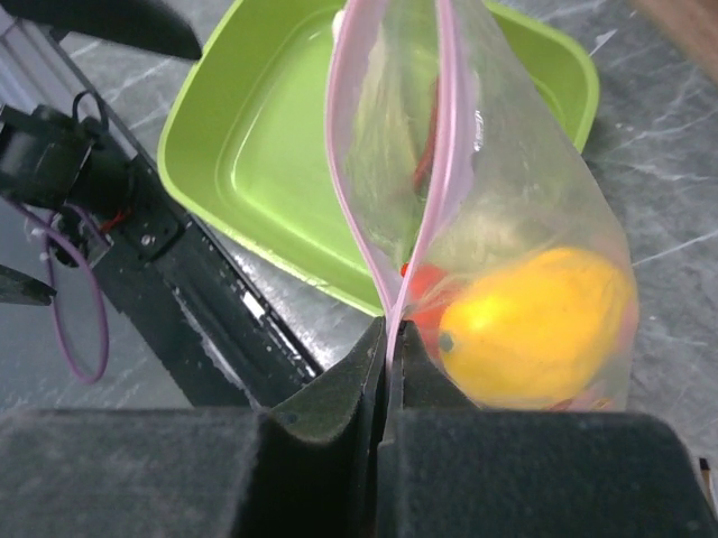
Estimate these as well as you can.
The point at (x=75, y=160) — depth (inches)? 18.8 in.
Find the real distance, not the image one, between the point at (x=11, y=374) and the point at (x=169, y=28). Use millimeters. My estimate is 566 mm.
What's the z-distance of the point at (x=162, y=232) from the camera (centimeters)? It's about 54.5 cm away.
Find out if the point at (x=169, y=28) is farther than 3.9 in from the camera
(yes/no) Yes
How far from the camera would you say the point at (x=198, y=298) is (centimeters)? The depth is 52.7 cm.
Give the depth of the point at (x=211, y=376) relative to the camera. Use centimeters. 50.5 cm, roughly.
